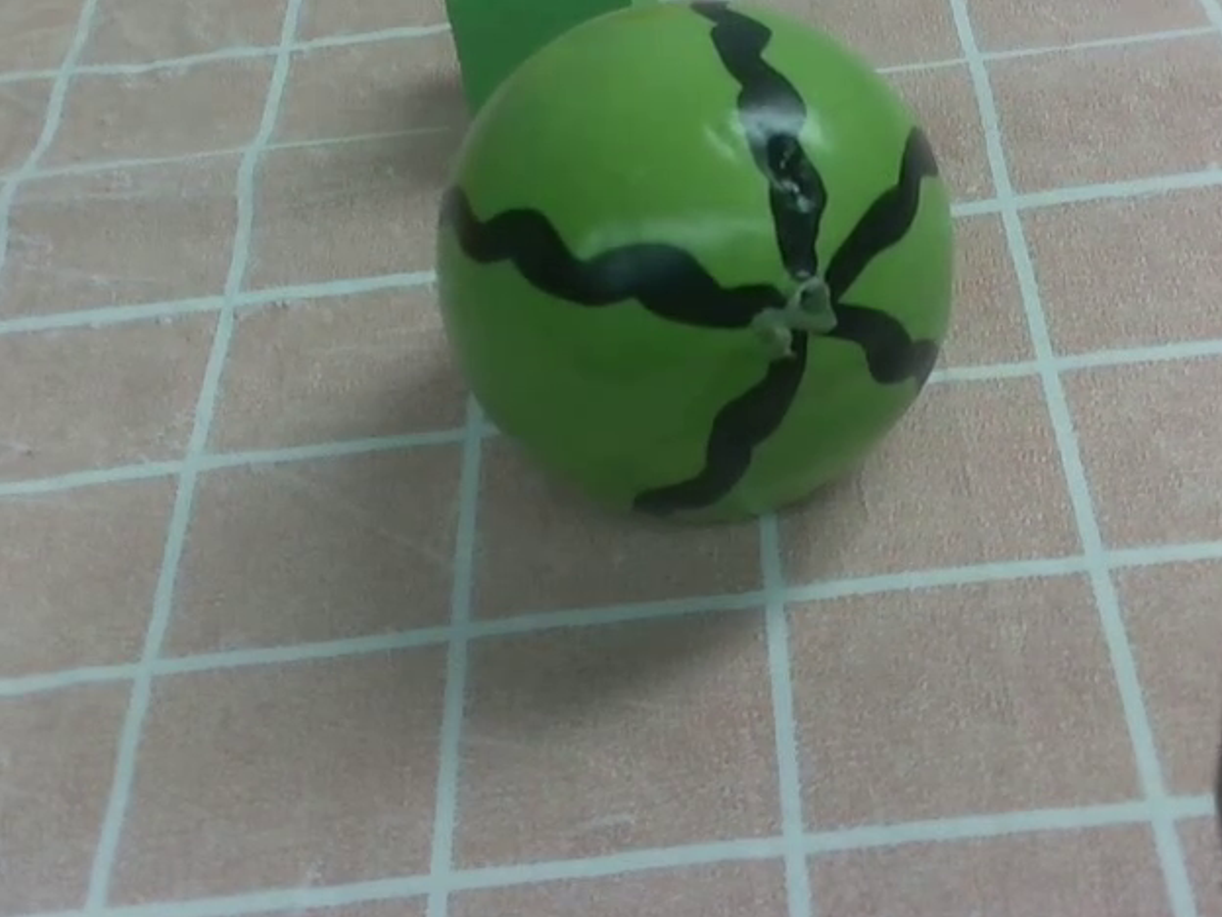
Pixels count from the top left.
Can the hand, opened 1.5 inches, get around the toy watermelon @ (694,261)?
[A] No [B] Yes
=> A
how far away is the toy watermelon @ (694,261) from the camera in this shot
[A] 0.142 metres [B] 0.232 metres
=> B
